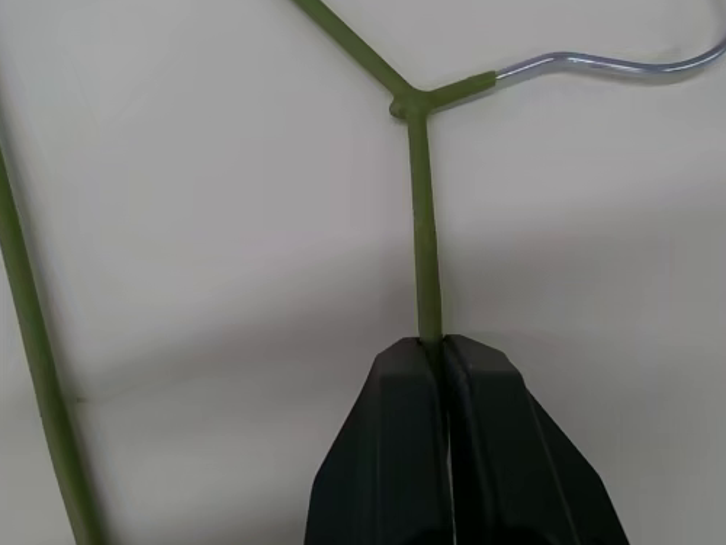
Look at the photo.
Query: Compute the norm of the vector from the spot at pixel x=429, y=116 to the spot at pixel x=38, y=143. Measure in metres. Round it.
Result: 0.07 metres
